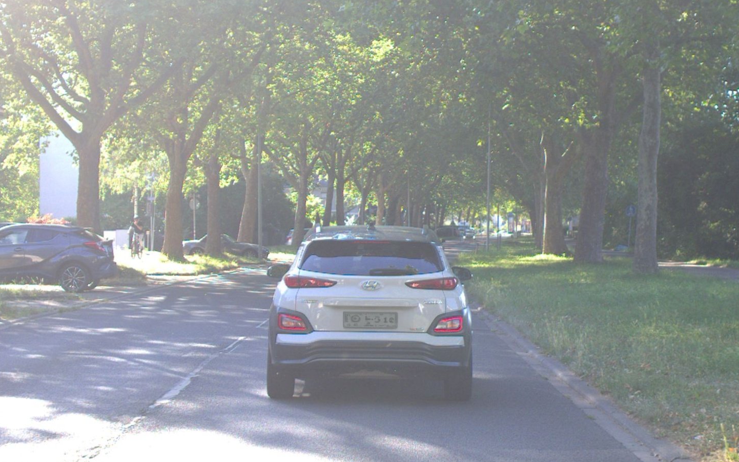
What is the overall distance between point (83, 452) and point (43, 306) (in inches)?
797

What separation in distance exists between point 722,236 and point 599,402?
53698 mm

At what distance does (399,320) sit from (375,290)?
32 cm

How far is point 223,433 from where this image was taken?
43.3 feet

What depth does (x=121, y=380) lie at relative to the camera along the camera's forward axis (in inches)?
691

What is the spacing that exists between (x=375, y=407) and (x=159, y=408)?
73.2 inches

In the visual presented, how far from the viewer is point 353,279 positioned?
14663 mm

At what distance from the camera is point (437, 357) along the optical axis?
14436mm

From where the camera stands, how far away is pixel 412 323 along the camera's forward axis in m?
14.5

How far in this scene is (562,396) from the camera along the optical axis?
16.6m

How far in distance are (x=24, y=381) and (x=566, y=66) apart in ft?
136

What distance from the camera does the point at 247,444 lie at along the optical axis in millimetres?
12469

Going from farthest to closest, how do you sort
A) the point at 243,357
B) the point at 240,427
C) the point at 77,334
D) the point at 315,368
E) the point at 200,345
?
the point at 77,334 → the point at 200,345 → the point at 243,357 → the point at 315,368 → the point at 240,427

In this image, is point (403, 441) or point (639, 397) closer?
point (403, 441)

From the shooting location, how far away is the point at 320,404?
15240 mm

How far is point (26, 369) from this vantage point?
1853 centimetres

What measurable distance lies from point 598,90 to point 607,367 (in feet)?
144

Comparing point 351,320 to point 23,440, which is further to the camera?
point 351,320

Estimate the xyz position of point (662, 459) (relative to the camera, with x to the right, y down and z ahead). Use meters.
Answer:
(1.99, 1.54, 11.93)

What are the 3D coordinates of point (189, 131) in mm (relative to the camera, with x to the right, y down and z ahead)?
(-6332, -3476, 61753)

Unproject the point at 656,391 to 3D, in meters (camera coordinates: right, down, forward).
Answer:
(2.52, 1.40, 15.46)

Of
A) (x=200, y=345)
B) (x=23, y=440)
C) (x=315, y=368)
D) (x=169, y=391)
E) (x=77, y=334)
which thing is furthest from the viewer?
(x=77, y=334)

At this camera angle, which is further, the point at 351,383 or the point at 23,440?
the point at 351,383
